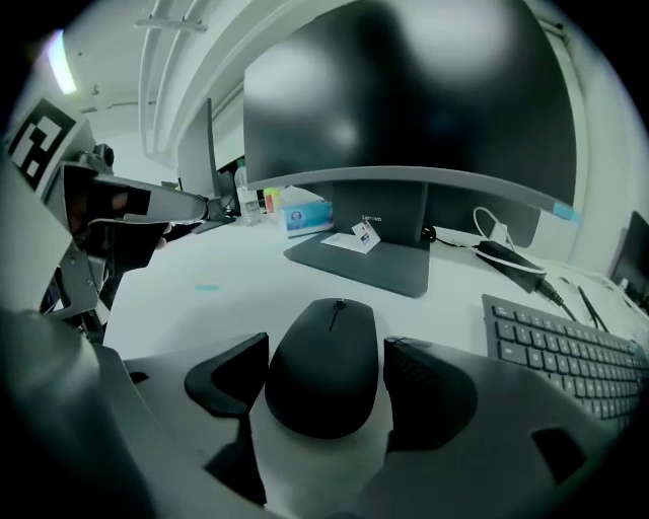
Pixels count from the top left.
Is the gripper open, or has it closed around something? The gripper is partly open, with its two fingers on either side of a black mouse.
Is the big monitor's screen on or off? Off, the screen is dark
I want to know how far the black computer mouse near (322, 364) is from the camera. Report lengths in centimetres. 8.3 cm.
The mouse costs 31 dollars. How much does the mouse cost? The mouse costs 31 dollars.
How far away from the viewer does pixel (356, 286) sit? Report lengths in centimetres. 17.3 cm.
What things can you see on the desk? There is a curved monitor on a stand, a computer mouse, a keyboard, a tissue box, and some cables and a black adapter.
